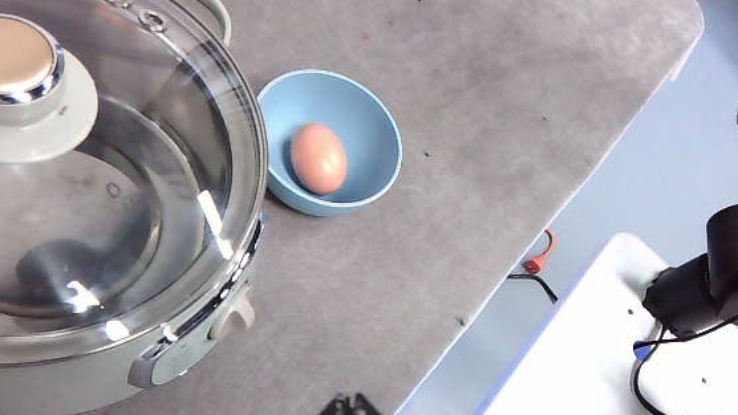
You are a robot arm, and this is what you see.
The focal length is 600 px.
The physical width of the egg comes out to 43 millimetres.
